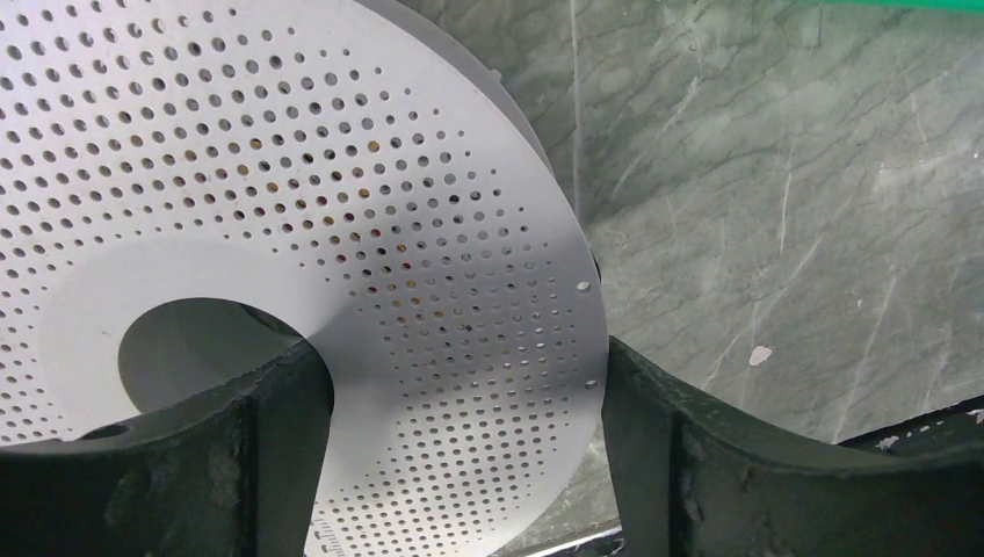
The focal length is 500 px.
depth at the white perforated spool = 10.1 cm
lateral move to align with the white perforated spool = left: 4.0 cm
